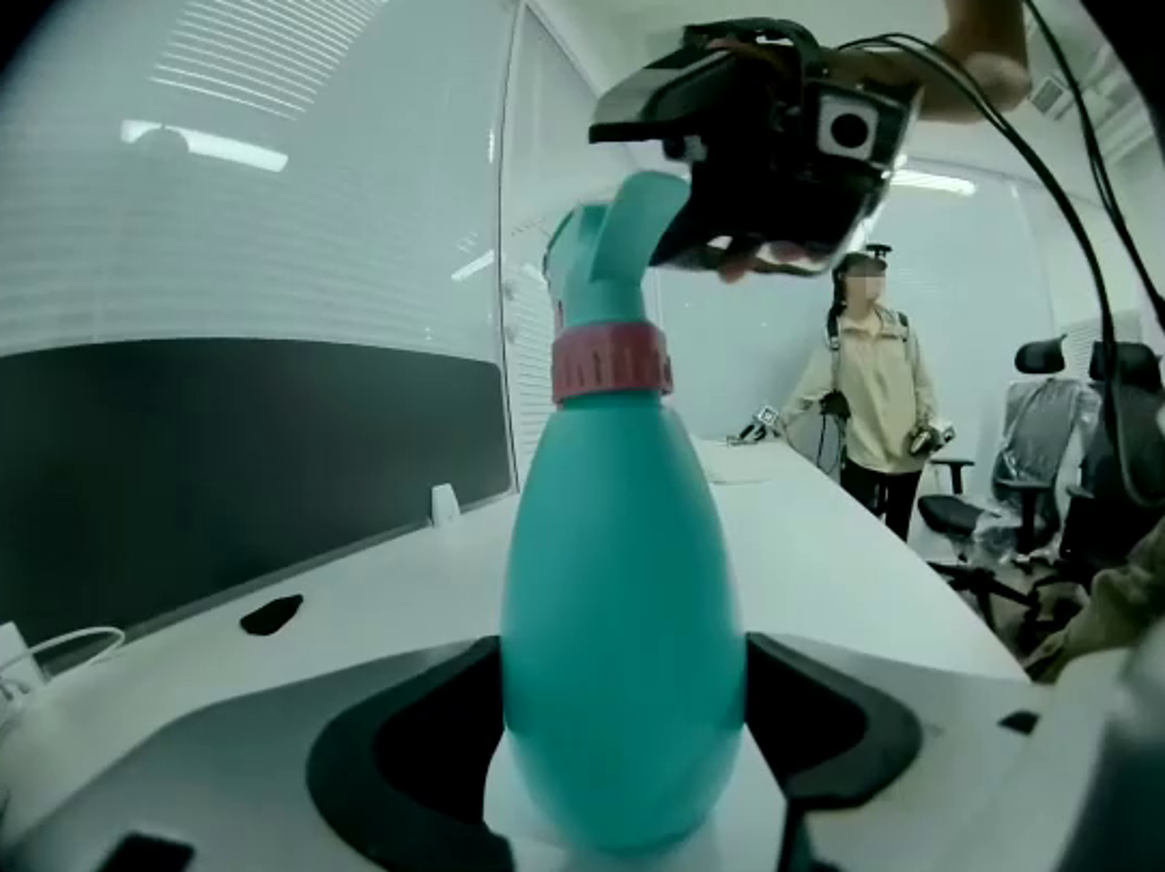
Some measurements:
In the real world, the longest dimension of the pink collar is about 2.6 centimetres.
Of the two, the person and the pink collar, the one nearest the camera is the pink collar.
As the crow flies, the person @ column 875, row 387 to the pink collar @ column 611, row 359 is 144.9 centimetres.
